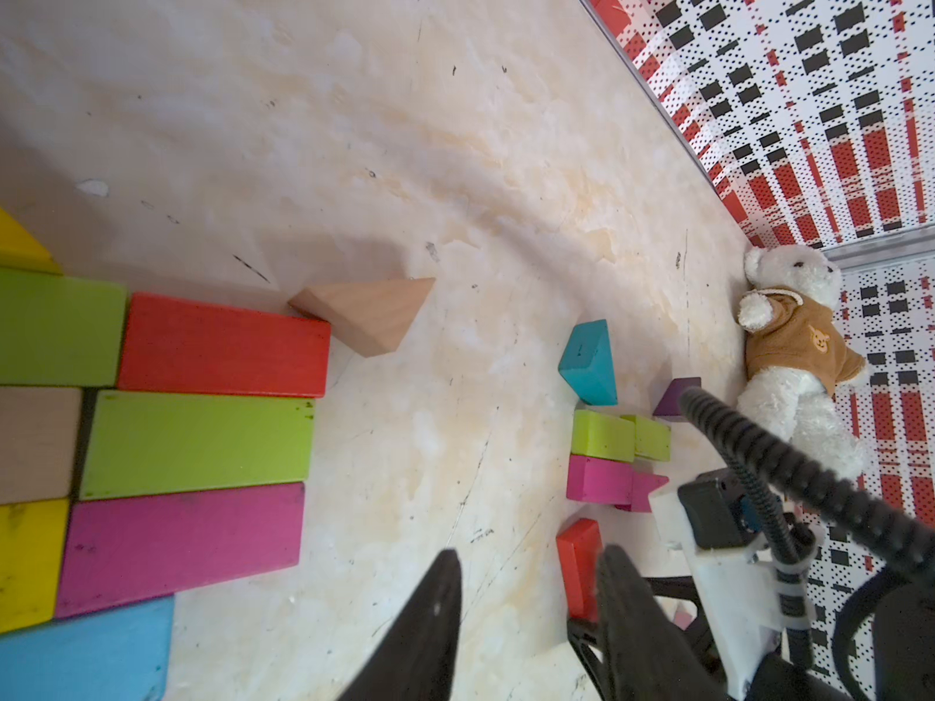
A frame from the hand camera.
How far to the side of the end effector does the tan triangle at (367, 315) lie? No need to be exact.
0.06 m left
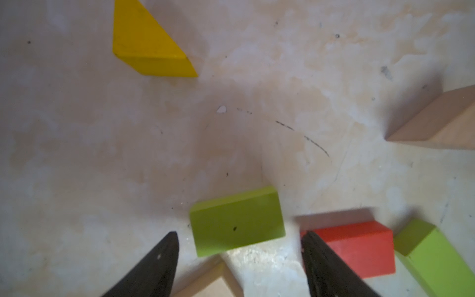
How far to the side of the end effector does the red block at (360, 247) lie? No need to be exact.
0.08 m right
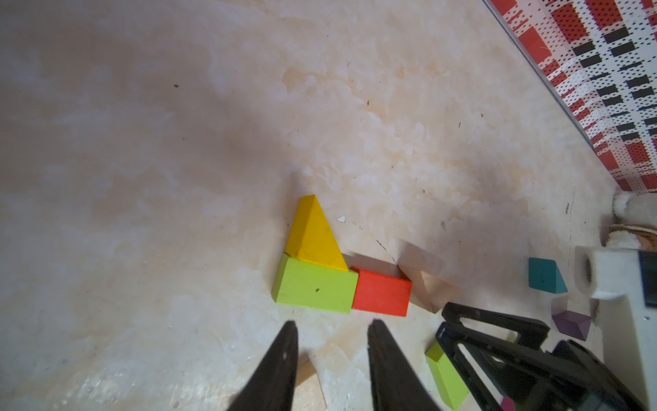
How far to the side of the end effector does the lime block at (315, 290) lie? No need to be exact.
0.01 m left
